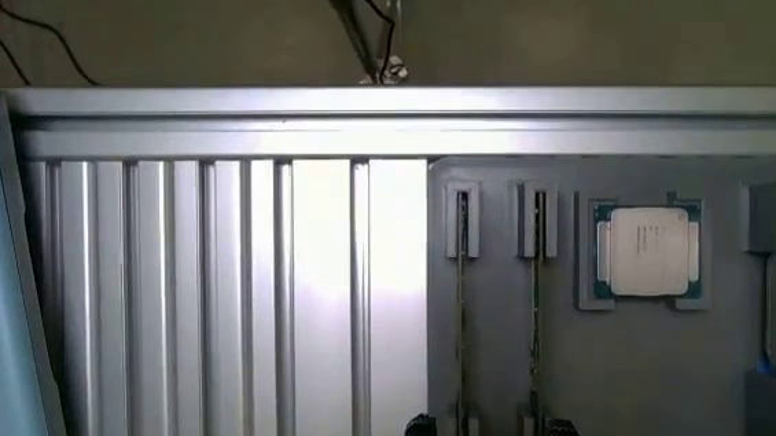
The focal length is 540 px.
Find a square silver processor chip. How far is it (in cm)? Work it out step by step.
Location: (648, 244)
Opposite edges: (598, 251), (698, 251)
Apparent size = 698 − 598 = 100 px
Physical size ≈ 4.8 cm
Depth = focal length × physical size / apparent size = 540 × 4.8 / 100 = 25.9 cm
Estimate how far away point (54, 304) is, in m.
0.28
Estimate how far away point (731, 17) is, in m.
1.11
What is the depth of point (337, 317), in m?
0.28
